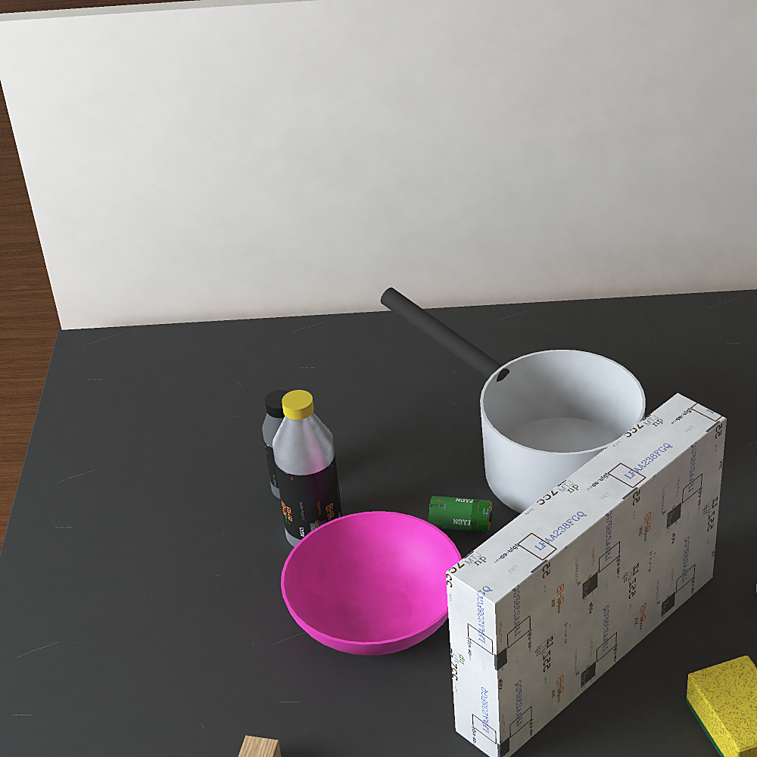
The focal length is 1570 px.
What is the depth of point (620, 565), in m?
1.39
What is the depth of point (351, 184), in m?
1.88
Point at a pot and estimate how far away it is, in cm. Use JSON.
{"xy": [538, 409], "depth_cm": 173.4}
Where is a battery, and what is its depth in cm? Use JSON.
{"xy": [460, 513], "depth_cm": 160.1}
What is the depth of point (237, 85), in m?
1.79
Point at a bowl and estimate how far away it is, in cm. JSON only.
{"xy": [370, 582], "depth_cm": 156.7}
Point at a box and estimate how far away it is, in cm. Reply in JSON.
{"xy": [584, 575], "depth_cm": 134.9}
